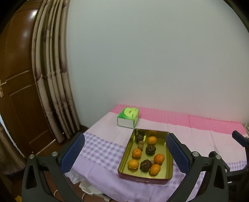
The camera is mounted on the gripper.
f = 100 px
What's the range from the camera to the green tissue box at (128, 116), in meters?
Looks like 0.514m.
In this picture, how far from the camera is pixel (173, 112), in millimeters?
624mm or so.
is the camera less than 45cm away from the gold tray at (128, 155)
Yes
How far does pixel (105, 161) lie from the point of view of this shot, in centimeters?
About 31.8cm from the camera.
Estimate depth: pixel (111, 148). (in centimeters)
Estimated at 38.6cm.
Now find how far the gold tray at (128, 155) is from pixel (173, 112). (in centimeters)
About 46.3cm.
